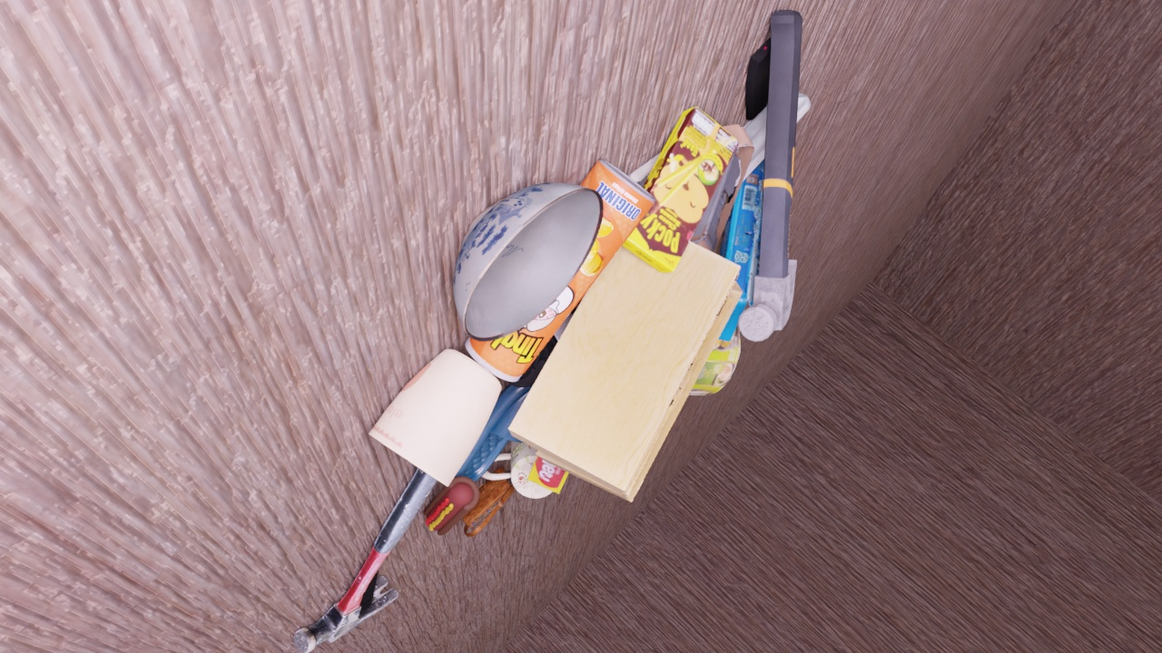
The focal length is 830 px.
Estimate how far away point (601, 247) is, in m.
0.726
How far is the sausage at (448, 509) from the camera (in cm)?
98.8
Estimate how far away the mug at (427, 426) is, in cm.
76.5
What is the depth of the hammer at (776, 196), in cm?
83.5
